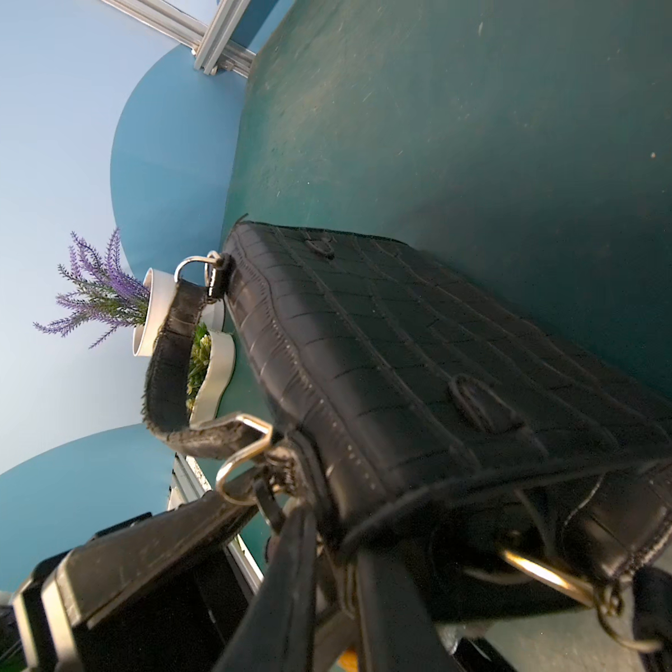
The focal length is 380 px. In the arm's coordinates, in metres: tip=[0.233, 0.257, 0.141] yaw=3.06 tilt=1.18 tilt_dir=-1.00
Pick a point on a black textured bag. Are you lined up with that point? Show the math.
Black textured bag: pixel (397, 359)
Going straight down, the gripper lands at: (578, 518)
Error right in the image ≈ 0.004 m
Error up in the image ≈ 0.048 m
Image right, in the arm's axes = (cos(yaw), sin(yaw)) = (cos(3.06), sin(3.06)) = (-0.997, 0.082)
Image up, in the arm's axes = (-sin(yaw), cos(yaw)) = (-0.082, -0.997)
Move = error right × image right + error up × image up = 0.004 × (-0.997, 0.082) + 0.048 × (-0.082, -0.997) = (-0.008, -0.048) m
New position = tip + move = (0.233, 0.257) + (-0.008, -0.048) = (0.225, 0.209) m
Distance to move = √((-0.008)² + (-0.048)²) = 0.049 m
Lined up (within 0.02 m)? 0.049 ≥ 0.02, so no
